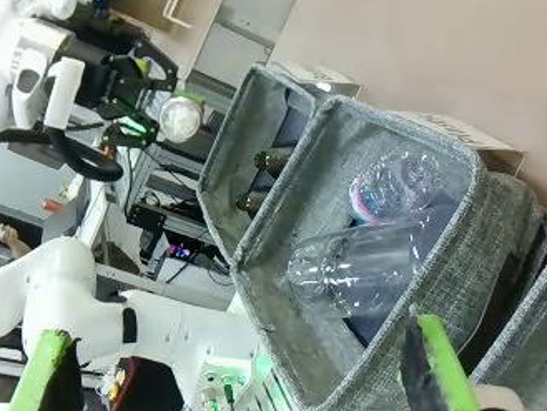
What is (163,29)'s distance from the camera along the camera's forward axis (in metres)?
2.332

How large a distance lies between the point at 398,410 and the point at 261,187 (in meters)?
0.523

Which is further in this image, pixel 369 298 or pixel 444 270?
pixel 369 298

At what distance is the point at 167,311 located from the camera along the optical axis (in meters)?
0.973

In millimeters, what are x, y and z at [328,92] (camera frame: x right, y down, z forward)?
(69, -139, 737)

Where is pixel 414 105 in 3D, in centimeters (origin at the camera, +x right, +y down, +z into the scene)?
(15.2, -10.5, 63.0)

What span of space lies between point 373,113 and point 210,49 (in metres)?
1.723

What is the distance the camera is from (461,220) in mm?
379

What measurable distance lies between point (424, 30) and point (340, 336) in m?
0.349

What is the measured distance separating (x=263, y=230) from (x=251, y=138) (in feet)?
0.986

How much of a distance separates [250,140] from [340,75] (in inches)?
7.75

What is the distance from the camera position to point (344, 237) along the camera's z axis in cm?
58.1

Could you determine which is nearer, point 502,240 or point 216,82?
point 502,240

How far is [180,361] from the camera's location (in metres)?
0.981

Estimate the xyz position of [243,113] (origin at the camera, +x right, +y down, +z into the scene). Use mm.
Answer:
(-45, -139, 914)

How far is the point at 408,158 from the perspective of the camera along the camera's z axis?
0.518 meters

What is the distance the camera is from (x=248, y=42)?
220.0 cm

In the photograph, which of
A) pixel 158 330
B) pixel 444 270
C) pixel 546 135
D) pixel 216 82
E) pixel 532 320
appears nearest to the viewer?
pixel 532 320

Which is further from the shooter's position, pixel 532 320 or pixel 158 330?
pixel 158 330

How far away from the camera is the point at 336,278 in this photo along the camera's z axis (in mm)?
590

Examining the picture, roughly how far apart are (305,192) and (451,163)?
0.227 meters

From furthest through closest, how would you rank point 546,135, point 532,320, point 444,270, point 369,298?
1. point 369,298
2. point 546,135
3. point 444,270
4. point 532,320

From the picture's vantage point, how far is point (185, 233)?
261.0 centimetres
